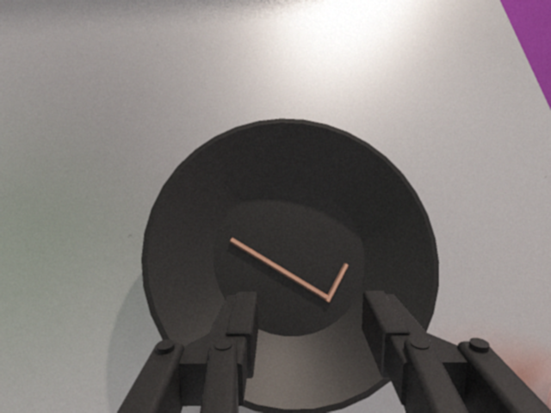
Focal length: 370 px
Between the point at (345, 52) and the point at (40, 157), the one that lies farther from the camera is the point at (345, 52).
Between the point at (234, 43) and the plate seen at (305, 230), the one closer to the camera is the plate seen at (305, 230).
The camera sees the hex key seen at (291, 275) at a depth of 21 cm.
